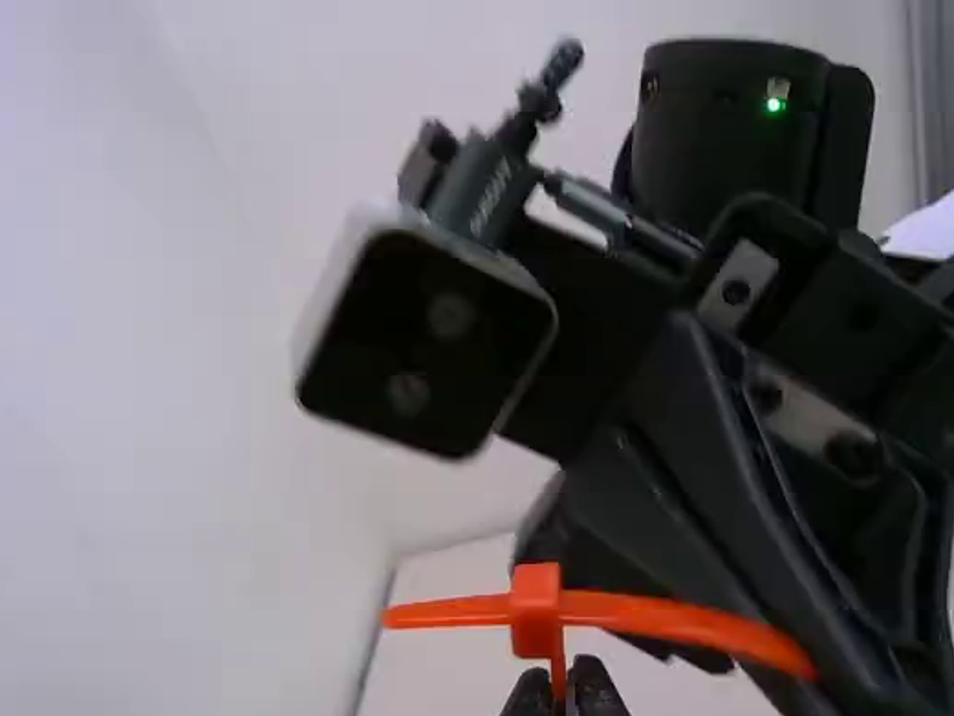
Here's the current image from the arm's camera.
[request] Give the horizontal offset in the image from the fingertips to the strap seen at (691,629). I need it in millimetres. No need to be exact. Reply in plain English.
[reply] Centering the tool tip on the strap seen at (691,629) calls for a sideways translation of 16 mm right.
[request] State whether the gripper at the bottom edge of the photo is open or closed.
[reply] The gripper looks nearly closed, with its dark fingertips pinching a thin orange stem.
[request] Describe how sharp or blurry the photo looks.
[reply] The photo is somewhat soft and blurry, especially around the black machinery and the wall edges.
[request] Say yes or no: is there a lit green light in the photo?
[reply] Yes, a small green light is lit on the black equipment at the upper right.
